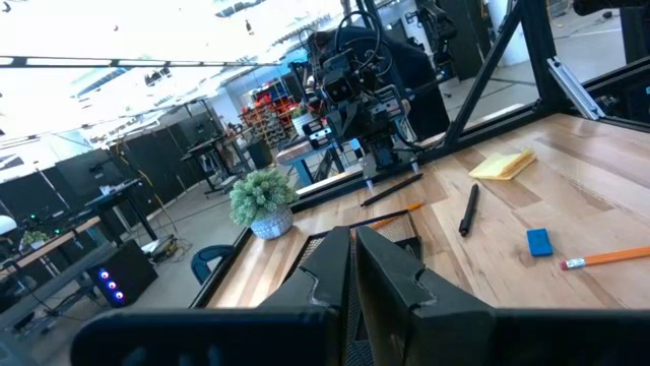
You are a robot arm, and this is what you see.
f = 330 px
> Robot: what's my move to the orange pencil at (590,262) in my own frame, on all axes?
right by 24 cm / down by 12 cm / forward by 17 cm
